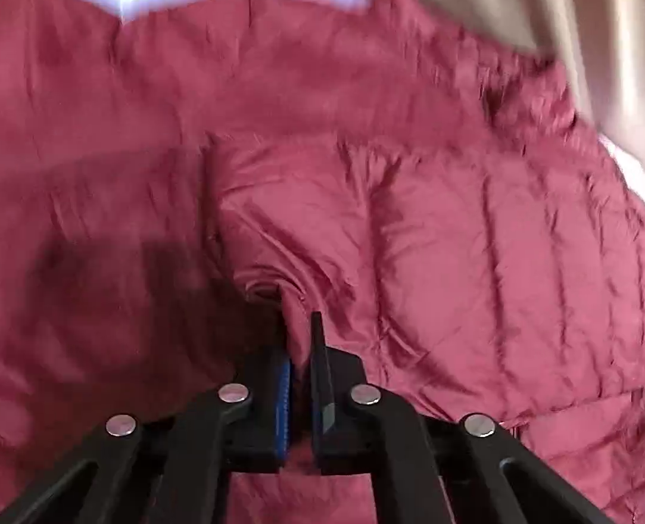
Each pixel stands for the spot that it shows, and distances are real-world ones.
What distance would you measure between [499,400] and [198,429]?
0.15 meters

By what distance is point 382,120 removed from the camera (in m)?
0.19

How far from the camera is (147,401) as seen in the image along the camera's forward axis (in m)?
0.12

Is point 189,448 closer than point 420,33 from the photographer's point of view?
Yes

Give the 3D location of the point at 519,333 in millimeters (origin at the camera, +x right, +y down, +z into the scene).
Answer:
(105, 40, 174)

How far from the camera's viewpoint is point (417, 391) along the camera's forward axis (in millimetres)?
150

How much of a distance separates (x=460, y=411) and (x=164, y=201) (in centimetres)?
16.2

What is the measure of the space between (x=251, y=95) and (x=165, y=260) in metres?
0.10

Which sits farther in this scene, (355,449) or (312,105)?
(312,105)

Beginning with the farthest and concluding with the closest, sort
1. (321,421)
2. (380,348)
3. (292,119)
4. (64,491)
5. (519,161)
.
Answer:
(519,161) > (292,119) > (380,348) > (321,421) > (64,491)

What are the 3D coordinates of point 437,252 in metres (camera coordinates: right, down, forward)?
(0.055, -0.004, 0.168)

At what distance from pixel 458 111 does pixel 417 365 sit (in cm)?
16.3

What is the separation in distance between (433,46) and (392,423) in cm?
25.1

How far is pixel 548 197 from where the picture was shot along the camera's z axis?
21.3 centimetres

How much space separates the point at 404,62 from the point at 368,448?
0.23 m

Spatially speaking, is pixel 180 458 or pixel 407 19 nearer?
pixel 180 458

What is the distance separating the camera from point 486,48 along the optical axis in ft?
0.81

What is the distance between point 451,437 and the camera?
0.230 feet

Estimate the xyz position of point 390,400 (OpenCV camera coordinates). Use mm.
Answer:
(15, 31, 76)

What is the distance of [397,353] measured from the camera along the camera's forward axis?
0.493 ft

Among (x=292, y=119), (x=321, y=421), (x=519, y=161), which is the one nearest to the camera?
(x=321, y=421)

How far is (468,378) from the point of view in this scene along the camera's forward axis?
0.513ft

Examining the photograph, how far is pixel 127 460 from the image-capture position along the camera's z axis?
0.180ft
